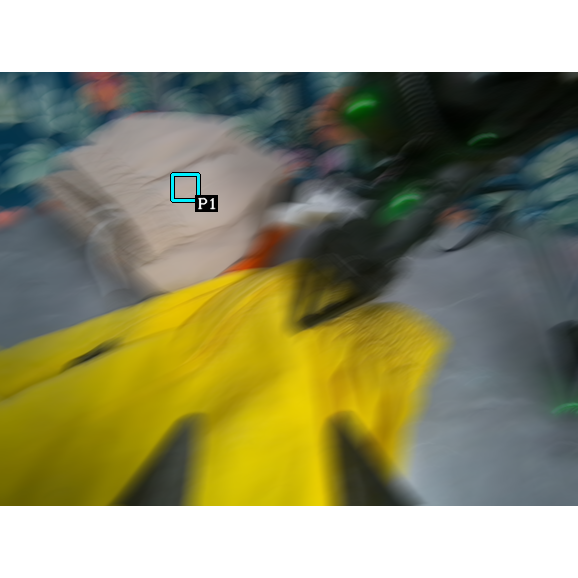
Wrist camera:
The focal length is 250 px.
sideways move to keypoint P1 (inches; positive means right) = -3.2
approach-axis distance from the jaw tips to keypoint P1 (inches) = 8.8
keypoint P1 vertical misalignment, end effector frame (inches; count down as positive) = -2.2
